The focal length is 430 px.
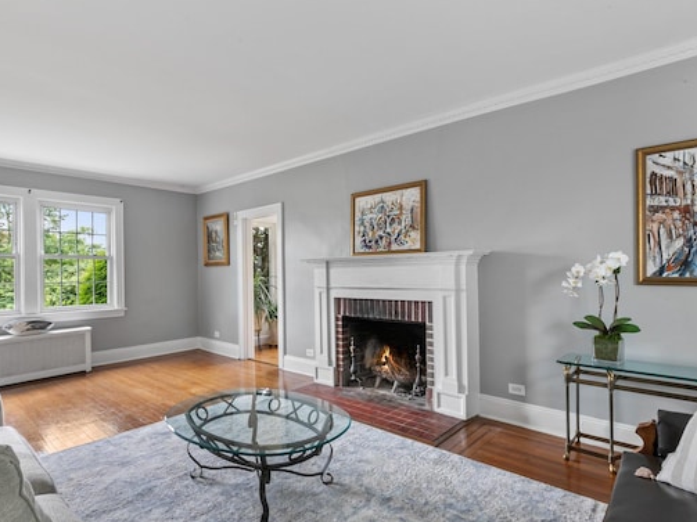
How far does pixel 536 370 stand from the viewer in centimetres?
327

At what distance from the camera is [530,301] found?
3299mm

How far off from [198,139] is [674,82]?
3.75 meters

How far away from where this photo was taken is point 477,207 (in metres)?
3.58

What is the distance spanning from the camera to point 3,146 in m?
4.16

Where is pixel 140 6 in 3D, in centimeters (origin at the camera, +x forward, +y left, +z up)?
(209, 104, 127)

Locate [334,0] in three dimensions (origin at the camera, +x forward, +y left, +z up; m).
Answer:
(2.13, 0.07, 1.29)

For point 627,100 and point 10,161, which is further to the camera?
point 10,161

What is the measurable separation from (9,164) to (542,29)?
542 centimetres

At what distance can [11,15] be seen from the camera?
211 centimetres

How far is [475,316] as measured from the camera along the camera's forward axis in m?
3.54

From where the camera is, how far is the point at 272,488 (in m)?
2.36

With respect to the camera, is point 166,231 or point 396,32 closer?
point 396,32

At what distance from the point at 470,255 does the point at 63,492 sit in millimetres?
3052

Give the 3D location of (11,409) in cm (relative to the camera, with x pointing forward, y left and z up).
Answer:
(370, 303, -133)

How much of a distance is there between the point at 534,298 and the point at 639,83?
5.12ft

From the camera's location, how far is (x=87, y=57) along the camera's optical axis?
2.54m

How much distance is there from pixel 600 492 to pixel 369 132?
10.7ft

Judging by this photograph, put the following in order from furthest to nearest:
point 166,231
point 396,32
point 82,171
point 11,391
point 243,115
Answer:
point 166,231 → point 82,171 → point 11,391 → point 243,115 → point 396,32

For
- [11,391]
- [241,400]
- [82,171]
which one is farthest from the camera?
[82,171]

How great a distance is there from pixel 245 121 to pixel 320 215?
1412 millimetres

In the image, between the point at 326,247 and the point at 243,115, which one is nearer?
the point at 243,115

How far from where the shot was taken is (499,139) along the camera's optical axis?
3451 mm
